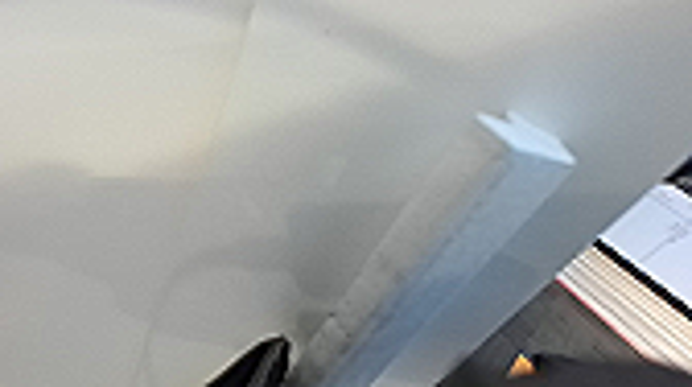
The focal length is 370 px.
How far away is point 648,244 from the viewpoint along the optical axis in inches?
93.44

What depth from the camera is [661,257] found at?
7.639 feet

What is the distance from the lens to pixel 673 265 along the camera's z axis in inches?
89.98

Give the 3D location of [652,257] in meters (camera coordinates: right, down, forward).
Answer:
(2.002, 0.343, 2.357)

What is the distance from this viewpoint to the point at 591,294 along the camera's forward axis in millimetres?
2159

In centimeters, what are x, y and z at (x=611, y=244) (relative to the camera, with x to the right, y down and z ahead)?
(184.5, 28.0, 250.6)

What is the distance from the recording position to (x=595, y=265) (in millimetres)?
2389

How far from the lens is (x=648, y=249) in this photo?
2.372m

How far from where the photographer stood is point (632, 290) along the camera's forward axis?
2.287 meters

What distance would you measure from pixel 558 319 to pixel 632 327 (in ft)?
1.660

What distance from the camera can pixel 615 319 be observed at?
6.741ft

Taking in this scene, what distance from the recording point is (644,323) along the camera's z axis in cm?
208.7

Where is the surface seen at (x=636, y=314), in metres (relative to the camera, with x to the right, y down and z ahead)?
(1.708, 0.643, 2.124)
